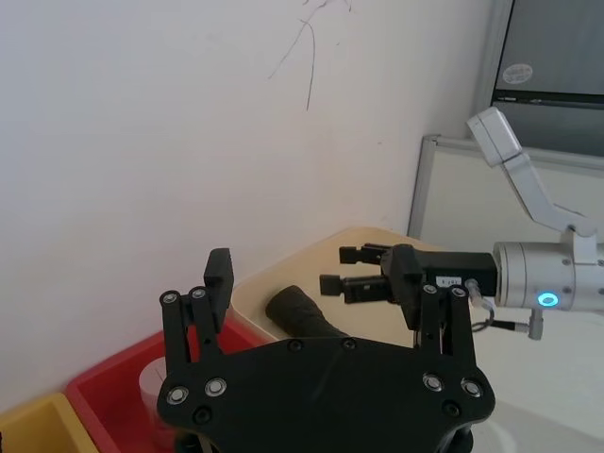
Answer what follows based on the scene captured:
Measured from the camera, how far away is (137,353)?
15.88 inches

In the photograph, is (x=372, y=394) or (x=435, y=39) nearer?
(x=372, y=394)

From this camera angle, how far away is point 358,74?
0.57m

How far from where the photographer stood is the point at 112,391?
386mm

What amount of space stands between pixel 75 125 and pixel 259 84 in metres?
0.21

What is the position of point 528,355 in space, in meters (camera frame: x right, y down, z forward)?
(0.353, 0.198, 0.570)

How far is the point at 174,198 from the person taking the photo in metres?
0.40

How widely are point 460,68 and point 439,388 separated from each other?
95.3 centimetres

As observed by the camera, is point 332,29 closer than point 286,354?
No

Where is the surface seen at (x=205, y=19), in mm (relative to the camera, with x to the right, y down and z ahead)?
(-93, -202, 357)

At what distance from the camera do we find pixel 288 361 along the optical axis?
11.3cm

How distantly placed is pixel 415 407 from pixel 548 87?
1070 mm

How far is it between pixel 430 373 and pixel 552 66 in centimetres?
106.5

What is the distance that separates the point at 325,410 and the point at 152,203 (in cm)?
33.4

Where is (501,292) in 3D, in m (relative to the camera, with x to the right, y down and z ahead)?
(0.159, 0.051, 0.292)

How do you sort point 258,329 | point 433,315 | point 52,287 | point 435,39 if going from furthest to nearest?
point 435,39
point 258,329
point 52,287
point 433,315

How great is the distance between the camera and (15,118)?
0.903 feet

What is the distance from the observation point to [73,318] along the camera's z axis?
35.3 centimetres

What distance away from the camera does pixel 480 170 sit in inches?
29.76

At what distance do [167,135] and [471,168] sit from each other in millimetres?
629

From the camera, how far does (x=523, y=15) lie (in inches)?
35.84

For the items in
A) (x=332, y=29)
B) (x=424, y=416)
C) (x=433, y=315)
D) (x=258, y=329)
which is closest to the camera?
(x=424, y=416)

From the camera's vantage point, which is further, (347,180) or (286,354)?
(347,180)
